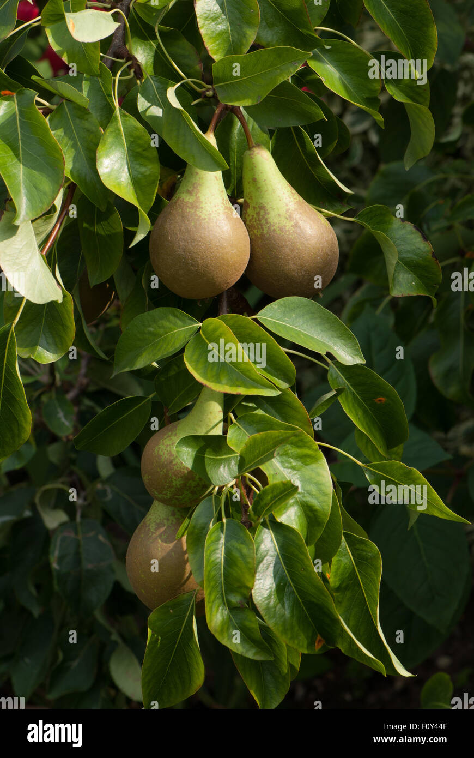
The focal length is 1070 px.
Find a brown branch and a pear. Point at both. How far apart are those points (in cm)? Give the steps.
Brown branch: pixel (59, 221), depth ~ 71.4 cm
Pear: pixel (200, 238), depth ~ 68.4 cm
Offset across the image ~ 9.6 cm
Depth offset = 71.4 - 68.4 = 3.0 cm
Straight-line distance = sqrt(offset across the image**2 + depth offset**2) = sqrt(9.6**2 + 3.0**2) = 10.1 cm
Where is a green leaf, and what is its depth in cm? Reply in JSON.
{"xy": [360, 599], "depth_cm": 70.4}
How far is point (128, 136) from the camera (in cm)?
69.4
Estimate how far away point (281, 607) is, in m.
0.66
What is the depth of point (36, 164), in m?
0.66
